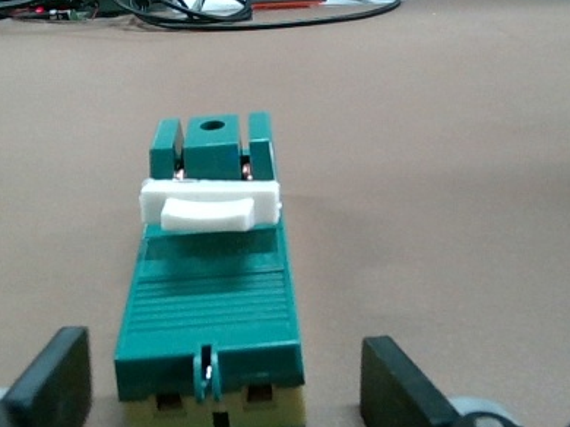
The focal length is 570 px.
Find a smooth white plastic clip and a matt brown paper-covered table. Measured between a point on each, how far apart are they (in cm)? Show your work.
Smooth white plastic clip: pixel (209, 203), depth ~ 15.0 cm
Matt brown paper-covered table: pixel (506, 184), depth ~ 24.4 cm
Offset across the image ~ 11.7 cm
Depth offset = 24.4 - 15.0 = 9.4 cm
Total distance = sqrt(offset across the image**2 + depth offset**2) = sqrt(11.7**2 + 9.4**2) = 15.0 cm
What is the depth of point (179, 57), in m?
0.46
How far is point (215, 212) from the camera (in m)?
0.15
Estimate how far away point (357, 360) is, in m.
0.16
